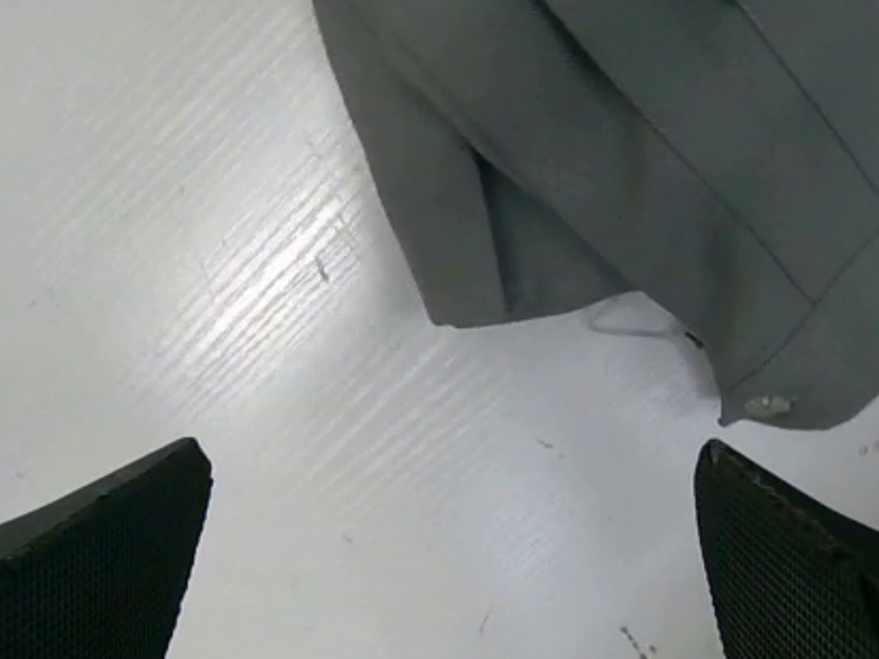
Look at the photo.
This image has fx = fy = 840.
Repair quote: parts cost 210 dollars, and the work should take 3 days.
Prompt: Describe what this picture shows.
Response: A dark grey piece of fabric with seams and folds lies on a scuffed, shiny white surface, with two dark textured gripper fingers at the bottom corners.

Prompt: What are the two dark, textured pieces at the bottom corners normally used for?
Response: They are gripper fingers, used for grasping and holding objects.

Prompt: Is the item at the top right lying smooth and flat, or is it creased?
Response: Creased, with loose folds

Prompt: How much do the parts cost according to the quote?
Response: The parts cost 210 dollars.

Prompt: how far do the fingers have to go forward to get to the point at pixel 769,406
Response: 87 millimeters

